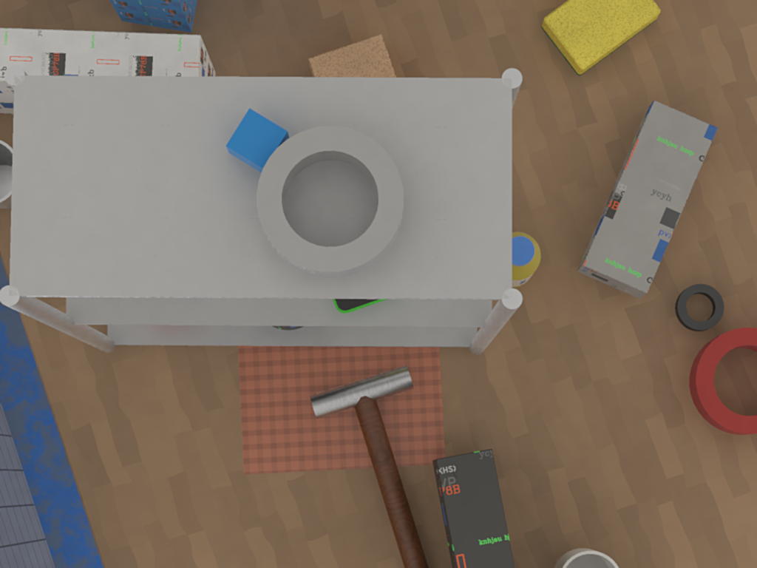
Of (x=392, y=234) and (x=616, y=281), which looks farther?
(x=616, y=281)

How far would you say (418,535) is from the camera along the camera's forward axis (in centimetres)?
220.1

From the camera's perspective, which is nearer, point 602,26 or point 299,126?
point 299,126

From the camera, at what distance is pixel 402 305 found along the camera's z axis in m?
1.921

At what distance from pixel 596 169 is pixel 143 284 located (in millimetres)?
758

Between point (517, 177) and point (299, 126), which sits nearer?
point (299, 126)

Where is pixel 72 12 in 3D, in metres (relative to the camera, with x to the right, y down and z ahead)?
(-0.341, -0.301, 2.257)

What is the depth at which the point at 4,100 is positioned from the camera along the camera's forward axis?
2.162 metres

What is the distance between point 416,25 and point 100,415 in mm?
553

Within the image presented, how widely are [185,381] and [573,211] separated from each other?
46.4 cm

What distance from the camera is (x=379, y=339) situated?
2.212m

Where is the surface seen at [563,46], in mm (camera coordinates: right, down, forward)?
(202, -259, 2215)

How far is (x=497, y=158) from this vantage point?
1638 millimetres

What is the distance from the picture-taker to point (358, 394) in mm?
2189

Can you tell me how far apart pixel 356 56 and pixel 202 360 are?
14.61 inches

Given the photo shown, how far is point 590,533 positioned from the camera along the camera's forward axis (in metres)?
2.201

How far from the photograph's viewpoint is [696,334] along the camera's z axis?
2222mm
